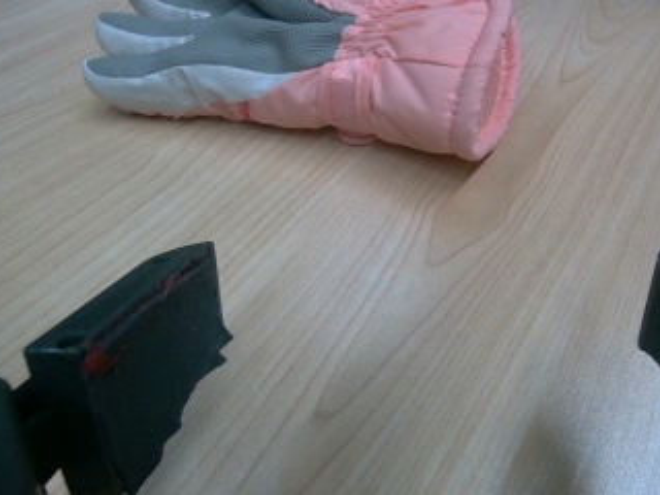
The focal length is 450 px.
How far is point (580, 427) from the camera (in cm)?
11.3
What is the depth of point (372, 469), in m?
0.11
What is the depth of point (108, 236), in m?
0.16
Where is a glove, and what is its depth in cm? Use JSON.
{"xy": [390, 69], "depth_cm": 16.1}
